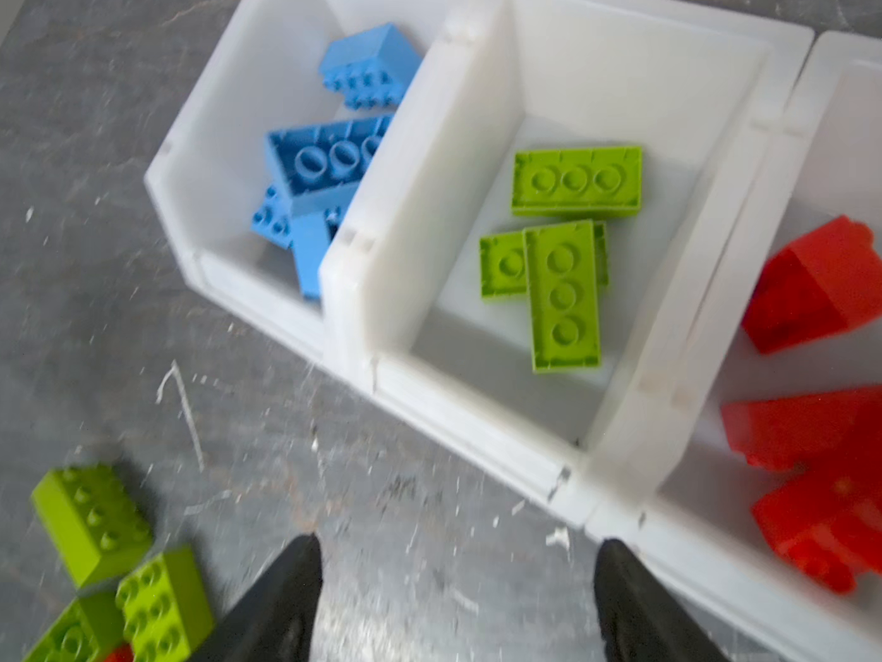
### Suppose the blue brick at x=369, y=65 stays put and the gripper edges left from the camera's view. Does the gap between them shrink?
yes

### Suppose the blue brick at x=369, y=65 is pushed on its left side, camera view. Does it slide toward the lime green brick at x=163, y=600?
no

